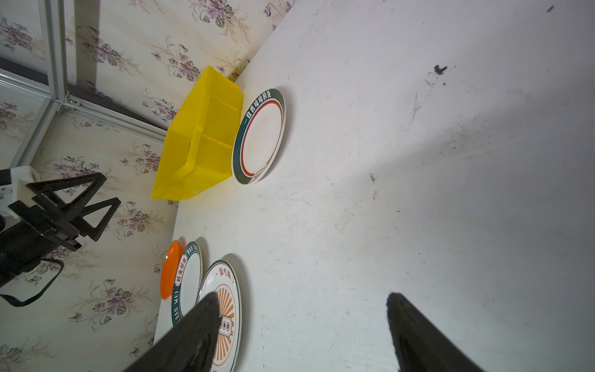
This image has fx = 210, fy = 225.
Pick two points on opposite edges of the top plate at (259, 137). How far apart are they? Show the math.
Actual span ≈ 17.7 cm
Edges: (243, 184), (275, 89)
Apparent span = √((275 - 243)² + (184 - 89)²) = 100 px
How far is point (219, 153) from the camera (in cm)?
45.8
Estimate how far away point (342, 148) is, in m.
0.26
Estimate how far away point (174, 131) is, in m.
0.72
